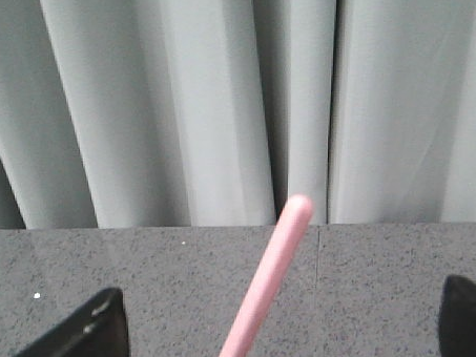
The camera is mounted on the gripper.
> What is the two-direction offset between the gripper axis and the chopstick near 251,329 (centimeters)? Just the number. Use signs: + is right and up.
-1.2, -3.2
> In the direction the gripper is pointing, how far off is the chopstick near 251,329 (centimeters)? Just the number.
4.0
